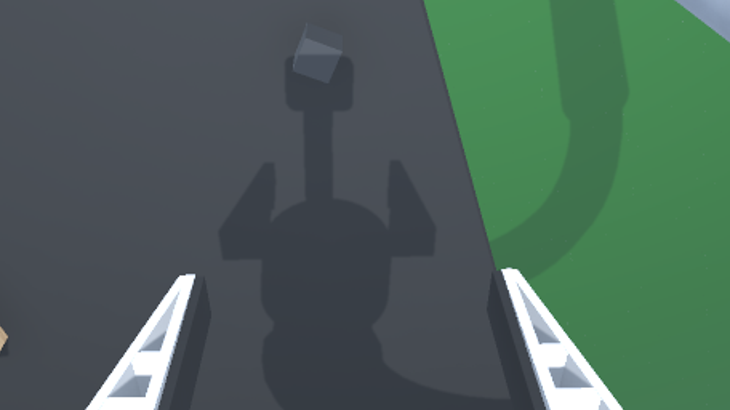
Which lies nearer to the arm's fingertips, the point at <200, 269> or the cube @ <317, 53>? the cube @ <317, 53>
